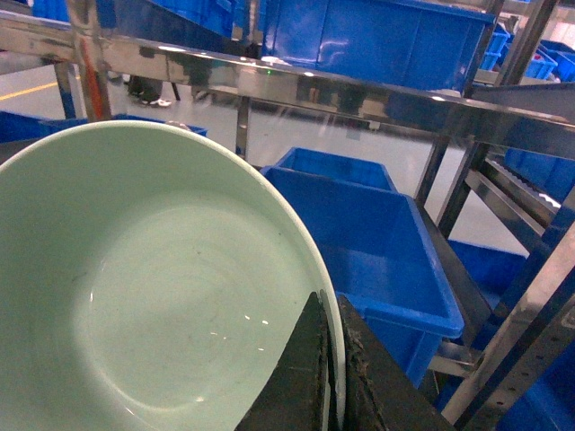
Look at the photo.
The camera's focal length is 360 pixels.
Need depth of the pale mint-green bowl seen at (152, 296) from the camera. Looking through the camera, the pale mint-green bowl seen at (152, 296) is about 13.2 centimetres away.
How far is the point at (530, 48) from me, looking through this camera? Seen from the camera, the point at (530, 48) lies at a depth of 90.7 centimetres.
How far is the point at (401, 14) from where the picture was taken? The camera sees the point at (401, 14) at a depth of 70.7 centimetres.
